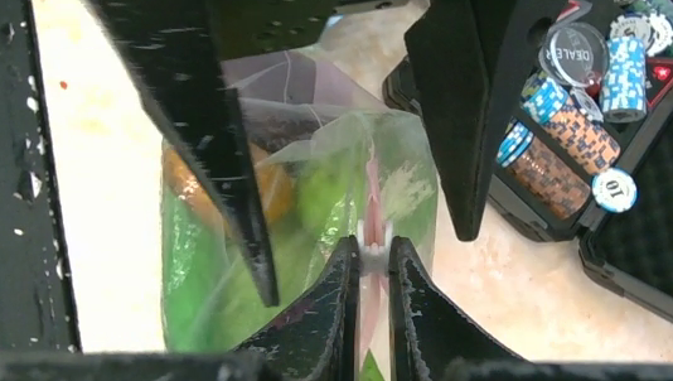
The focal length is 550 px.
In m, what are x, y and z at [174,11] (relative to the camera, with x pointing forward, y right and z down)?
(0.098, -0.028, -0.032)

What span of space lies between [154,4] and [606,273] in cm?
43.4

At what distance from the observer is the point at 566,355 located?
0.491 m

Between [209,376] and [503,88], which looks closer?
[209,376]

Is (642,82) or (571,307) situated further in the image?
(571,307)

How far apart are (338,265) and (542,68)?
15.71 inches

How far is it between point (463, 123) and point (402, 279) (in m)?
0.070

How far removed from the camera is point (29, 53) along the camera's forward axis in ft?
1.436

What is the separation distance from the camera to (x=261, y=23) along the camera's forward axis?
156mm

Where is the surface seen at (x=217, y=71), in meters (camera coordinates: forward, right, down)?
(0.114, -0.024, -0.025)

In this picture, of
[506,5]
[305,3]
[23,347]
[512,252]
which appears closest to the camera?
[506,5]

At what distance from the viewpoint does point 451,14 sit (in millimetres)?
156

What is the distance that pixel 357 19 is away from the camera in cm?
49.1

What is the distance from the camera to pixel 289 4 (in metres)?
0.149

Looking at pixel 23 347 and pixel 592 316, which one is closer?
pixel 23 347

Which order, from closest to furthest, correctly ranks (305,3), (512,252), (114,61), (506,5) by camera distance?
(506,5) < (305,3) < (114,61) < (512,252)

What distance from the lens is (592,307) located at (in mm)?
502

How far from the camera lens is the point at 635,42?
1.506ft

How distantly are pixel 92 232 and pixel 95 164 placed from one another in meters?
0.052

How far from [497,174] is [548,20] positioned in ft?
1.042

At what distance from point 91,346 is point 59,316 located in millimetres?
31

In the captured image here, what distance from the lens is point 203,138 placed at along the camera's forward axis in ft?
0.413

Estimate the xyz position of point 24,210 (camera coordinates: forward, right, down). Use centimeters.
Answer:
(42.3, -22.7, 1.4)
